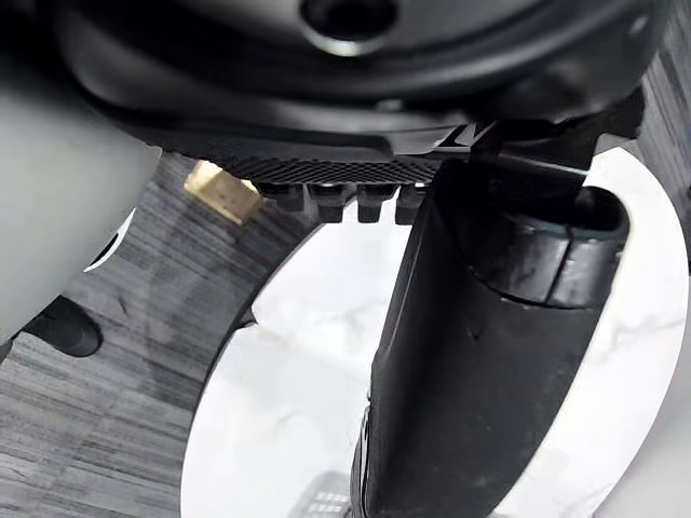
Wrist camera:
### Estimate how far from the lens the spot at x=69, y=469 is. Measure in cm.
approx. 61.2 cm

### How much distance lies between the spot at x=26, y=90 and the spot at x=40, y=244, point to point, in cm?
approx. 4.0 cm

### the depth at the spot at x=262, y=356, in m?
approx. 0.270 m

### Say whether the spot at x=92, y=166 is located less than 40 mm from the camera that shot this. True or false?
false

